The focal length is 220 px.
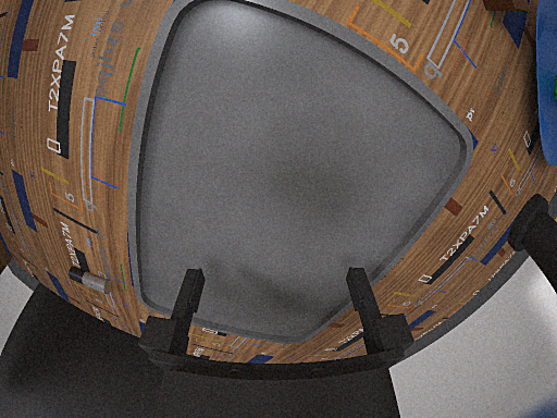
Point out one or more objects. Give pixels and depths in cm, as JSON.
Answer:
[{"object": "battery", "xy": [90, 280], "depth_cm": 18.3}, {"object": "tray", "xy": [279, 166], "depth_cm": 12.7}]

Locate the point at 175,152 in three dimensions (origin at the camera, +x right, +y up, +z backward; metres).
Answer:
(-0.063, 0.034, -0.120)

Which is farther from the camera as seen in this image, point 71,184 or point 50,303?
point 50,303

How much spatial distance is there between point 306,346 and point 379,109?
323mm

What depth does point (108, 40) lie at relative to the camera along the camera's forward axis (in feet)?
0.251

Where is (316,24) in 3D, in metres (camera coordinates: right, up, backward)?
(0.018, 0.088, -0.077)

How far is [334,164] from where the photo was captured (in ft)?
0.418

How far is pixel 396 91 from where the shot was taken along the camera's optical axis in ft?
0.332

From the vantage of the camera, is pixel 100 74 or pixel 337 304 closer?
pixel 100 74

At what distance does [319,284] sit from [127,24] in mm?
249

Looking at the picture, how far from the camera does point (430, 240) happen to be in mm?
170

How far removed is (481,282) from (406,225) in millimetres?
269

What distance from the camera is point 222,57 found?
0.092 m

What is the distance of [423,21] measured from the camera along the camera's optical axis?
0.075 m

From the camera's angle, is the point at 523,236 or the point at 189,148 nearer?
the point at 189,148

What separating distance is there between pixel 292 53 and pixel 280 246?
0.129m

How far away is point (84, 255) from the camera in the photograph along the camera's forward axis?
0.178m

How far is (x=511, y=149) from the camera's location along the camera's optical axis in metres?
0.116
